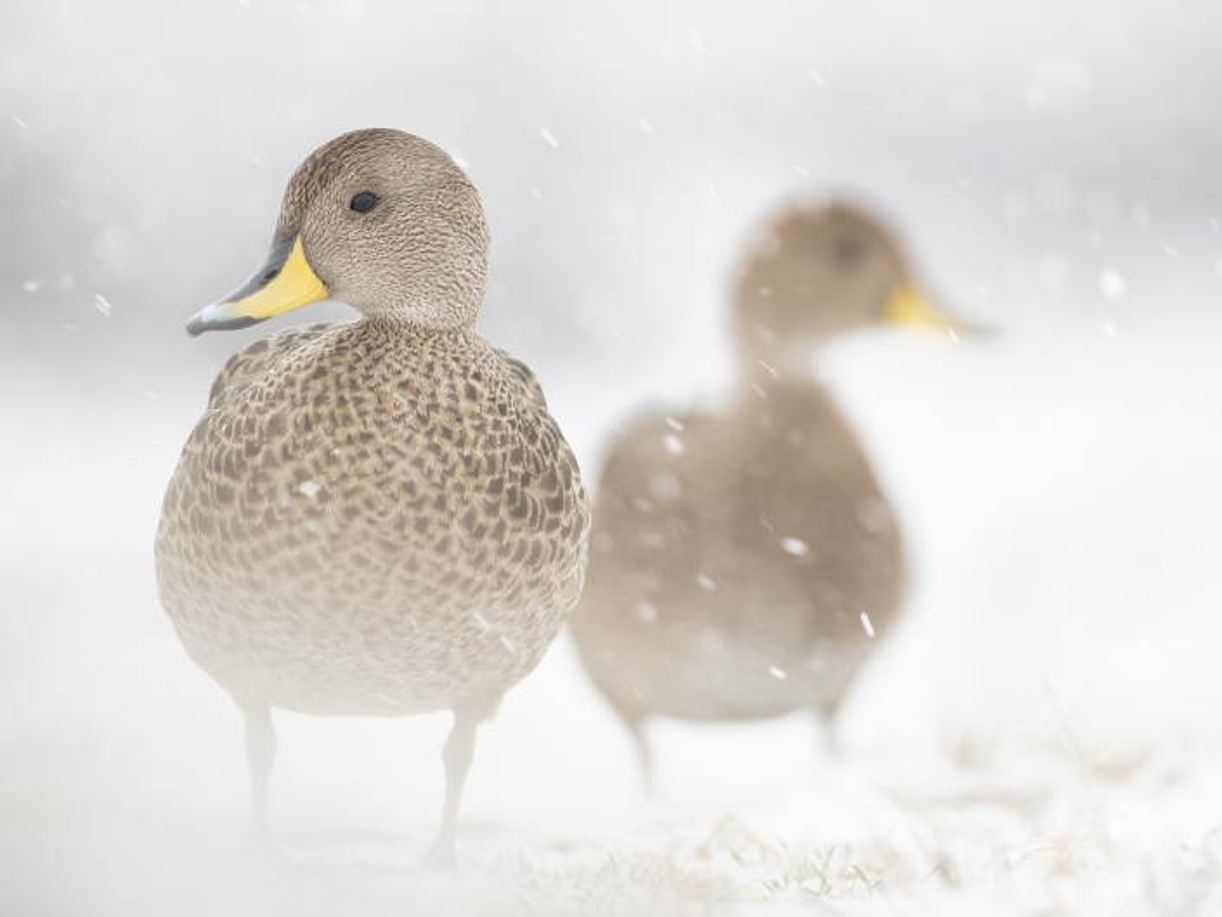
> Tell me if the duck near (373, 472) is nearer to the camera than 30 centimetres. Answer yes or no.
No.
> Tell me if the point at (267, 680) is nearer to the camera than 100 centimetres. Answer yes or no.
Yes.
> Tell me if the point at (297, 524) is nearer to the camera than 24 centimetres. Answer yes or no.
No.
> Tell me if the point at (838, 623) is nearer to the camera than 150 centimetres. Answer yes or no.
Yes.
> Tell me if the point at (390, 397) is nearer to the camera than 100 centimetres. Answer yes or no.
Yes.
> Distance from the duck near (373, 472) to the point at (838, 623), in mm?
~298 millimetres.
